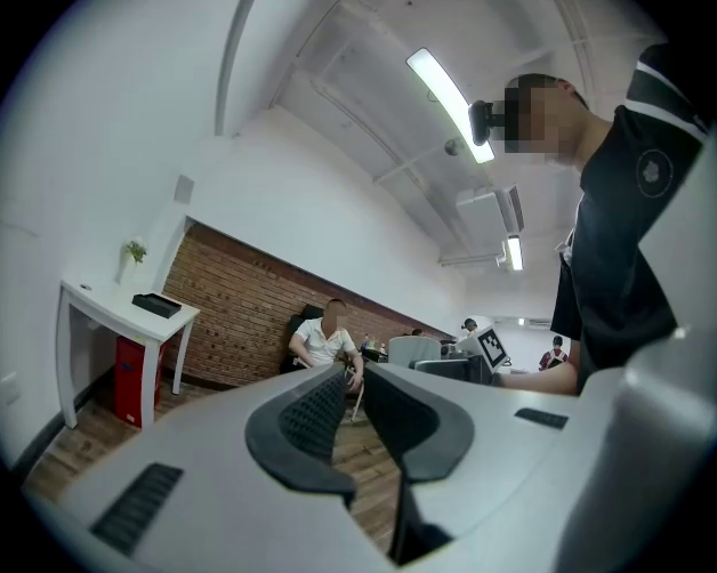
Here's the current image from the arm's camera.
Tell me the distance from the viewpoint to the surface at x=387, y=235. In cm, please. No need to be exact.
238 centimeters

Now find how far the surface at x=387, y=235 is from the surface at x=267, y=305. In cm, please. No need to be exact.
178 centimeters

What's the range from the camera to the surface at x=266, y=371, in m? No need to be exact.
1.51 meters

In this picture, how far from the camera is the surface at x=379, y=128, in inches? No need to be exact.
63 inches

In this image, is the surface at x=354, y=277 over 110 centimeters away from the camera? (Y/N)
Y

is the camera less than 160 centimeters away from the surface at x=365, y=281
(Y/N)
N

